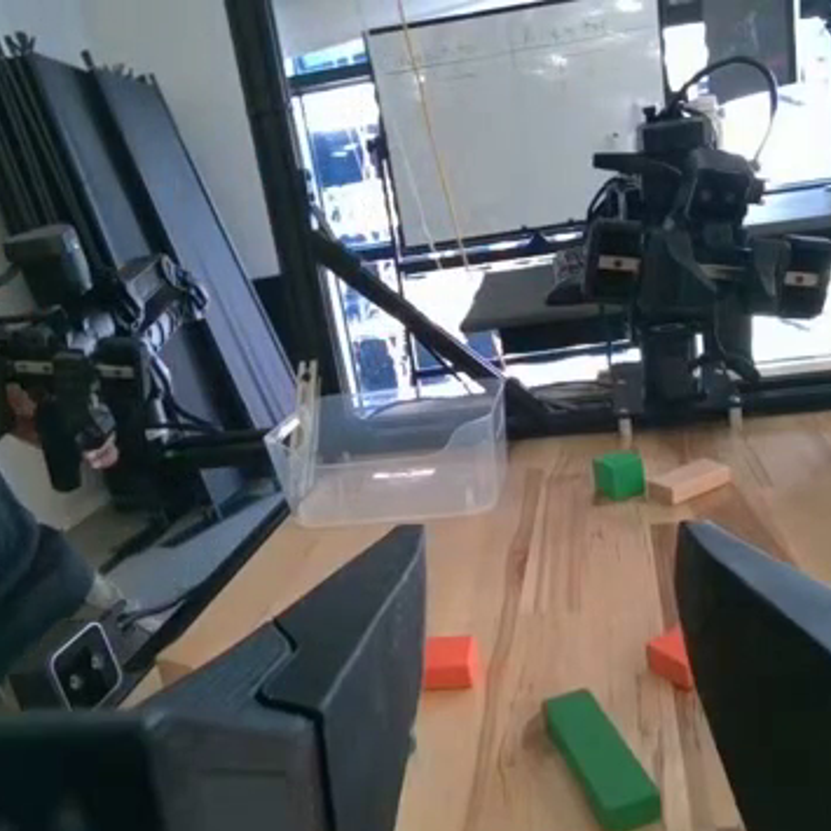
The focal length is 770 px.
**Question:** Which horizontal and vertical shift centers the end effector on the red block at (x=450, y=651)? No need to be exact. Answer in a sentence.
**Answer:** The planar move that aligns the end effector with the red block at (x=450, y=651) is 0.03m to the left and 0.21m down.

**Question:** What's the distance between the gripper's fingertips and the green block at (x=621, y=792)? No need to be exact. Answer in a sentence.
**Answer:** The gap between the jaw tips and the green block at (x=621, y=792) is about 0.25m.

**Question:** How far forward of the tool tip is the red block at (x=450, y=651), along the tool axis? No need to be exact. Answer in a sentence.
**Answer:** The approach-axis offset between the TCP and the red block at (x=450, y=651) is 0.25m.

